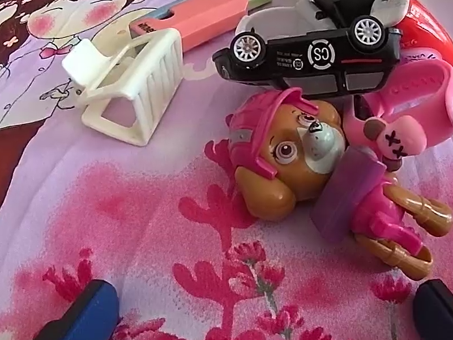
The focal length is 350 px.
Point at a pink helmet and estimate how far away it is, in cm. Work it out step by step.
Location: (248, 124)
Endpoints: (239, 166), (291, 87)
Size in the image = √((291 - 239)² + (166 - 87)²) = 95 px
Physical size ≈ 2.9 cm
Depth = focal length · physical size / size in the image = 350 · 2.9 / 95 = 10.7 cm
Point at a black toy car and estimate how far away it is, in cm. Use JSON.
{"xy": [327, 63], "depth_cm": 11.7}
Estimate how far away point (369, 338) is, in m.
0.10
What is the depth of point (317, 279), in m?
0.11
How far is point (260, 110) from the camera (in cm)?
10.5
